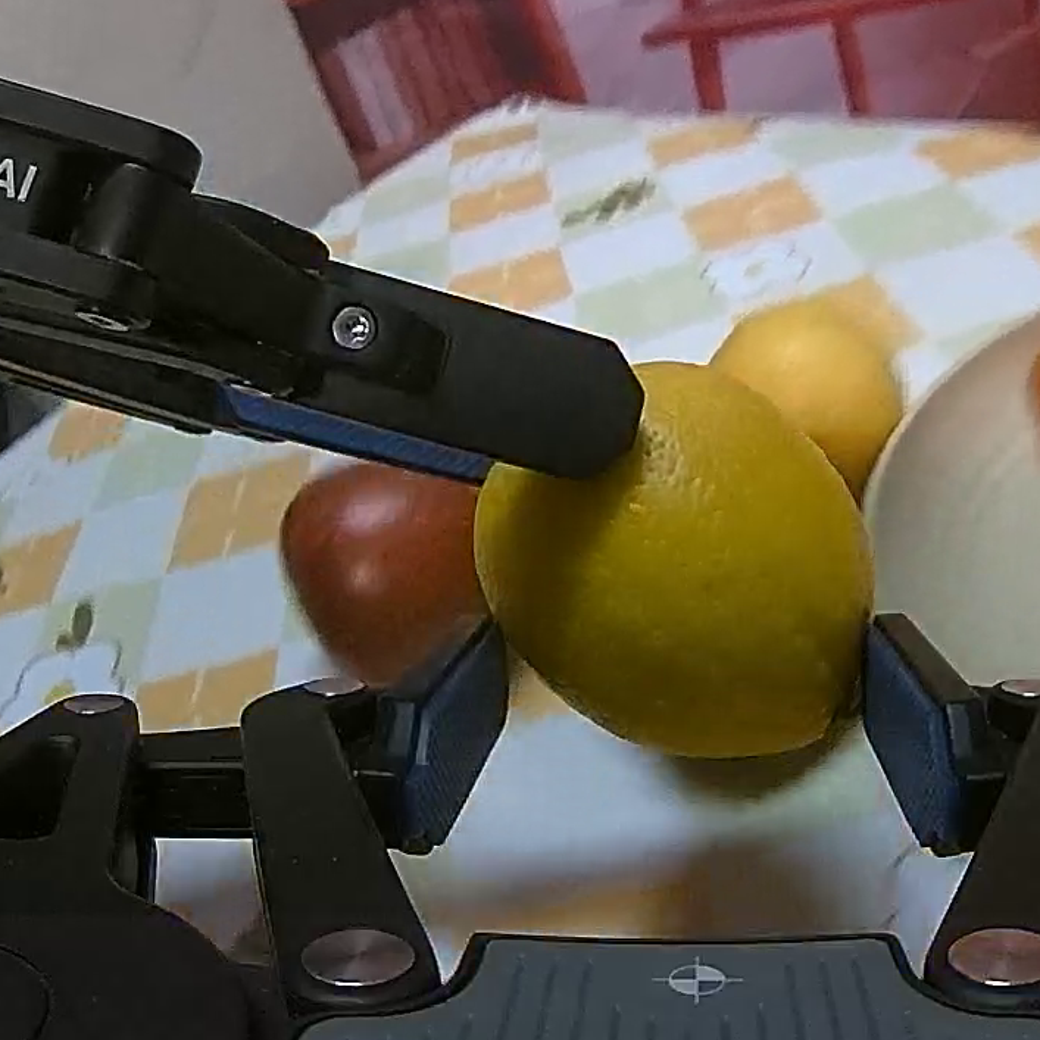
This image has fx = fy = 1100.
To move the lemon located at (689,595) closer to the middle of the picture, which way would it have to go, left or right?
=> left
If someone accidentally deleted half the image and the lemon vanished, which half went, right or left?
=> right
